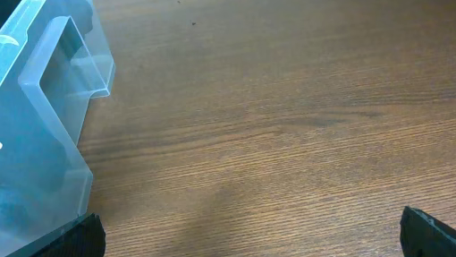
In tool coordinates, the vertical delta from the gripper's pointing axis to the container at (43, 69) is 2.3 cm up.
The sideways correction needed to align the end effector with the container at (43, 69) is 13.5 cm to the left.
